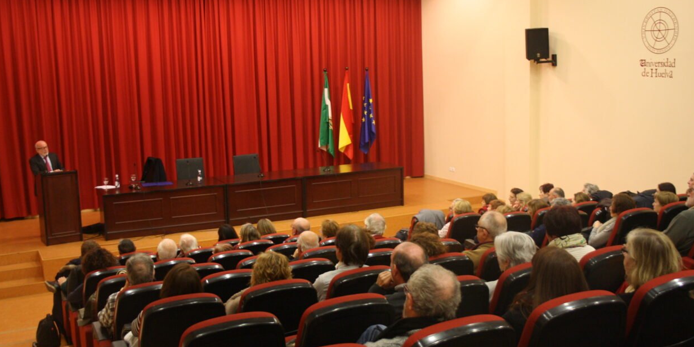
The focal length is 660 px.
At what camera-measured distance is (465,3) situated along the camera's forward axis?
35.3 feet

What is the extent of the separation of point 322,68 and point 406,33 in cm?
177

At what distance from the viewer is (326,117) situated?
36.9ft

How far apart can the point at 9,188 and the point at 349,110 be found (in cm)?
541

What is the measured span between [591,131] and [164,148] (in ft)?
20.9

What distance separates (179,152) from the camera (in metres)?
10.6

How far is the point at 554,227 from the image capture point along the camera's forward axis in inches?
150

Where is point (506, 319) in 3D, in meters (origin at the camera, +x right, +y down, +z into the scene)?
(0.64, 0.58, 2.62)

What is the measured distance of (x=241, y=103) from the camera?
10.9 metres

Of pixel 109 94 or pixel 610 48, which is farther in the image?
pixel 109 94

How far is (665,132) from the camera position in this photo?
24.8 ft

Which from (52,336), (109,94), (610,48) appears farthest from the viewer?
(109,94)

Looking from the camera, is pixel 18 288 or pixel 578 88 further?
pixel 578 88

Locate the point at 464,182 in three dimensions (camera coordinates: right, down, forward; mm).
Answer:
(2003, 149, 11189)

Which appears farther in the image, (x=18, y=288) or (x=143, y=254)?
(x=18, y=288)

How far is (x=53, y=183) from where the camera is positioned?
24.8 ft

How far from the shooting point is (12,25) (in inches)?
366

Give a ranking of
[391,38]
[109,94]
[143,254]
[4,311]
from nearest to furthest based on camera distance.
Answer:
[143,254] → [4,311] → [109,94] → [391,38]

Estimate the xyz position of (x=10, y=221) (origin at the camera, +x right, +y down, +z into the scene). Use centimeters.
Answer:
(-487, 69, 954)

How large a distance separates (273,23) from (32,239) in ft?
16.7

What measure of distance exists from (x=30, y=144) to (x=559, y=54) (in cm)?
760

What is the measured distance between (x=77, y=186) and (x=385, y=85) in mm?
5944

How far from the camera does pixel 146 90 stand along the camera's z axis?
10153 mm
